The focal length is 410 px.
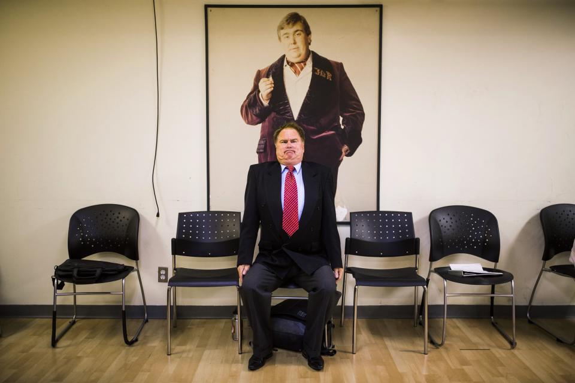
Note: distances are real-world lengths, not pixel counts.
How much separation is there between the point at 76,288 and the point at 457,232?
3.14m

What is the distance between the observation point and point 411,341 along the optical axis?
9.87 feet

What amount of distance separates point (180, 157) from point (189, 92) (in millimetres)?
531

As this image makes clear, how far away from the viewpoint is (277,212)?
2822mm

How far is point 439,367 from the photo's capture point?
2.63m

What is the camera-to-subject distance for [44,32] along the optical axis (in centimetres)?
326

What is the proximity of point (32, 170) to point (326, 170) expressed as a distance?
2385mm

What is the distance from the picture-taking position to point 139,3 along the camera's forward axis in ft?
10.7

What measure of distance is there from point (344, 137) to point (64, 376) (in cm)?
252

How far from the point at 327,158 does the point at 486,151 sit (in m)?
1.32

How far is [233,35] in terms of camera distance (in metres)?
3.28

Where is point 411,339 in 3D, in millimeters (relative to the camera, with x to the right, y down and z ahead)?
(913, 1089, 3049)

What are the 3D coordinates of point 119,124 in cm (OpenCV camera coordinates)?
(-136, -54, 334)

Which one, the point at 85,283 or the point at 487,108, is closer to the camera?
the point at 85,283

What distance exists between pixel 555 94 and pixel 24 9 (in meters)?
4.30

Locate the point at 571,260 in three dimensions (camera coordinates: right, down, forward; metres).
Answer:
(2.08, 0.50, 3.02)

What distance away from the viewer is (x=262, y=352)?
2.65 meters

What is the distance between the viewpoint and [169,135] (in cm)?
335

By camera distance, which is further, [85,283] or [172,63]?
[172,63]

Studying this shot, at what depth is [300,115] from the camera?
3.32 m
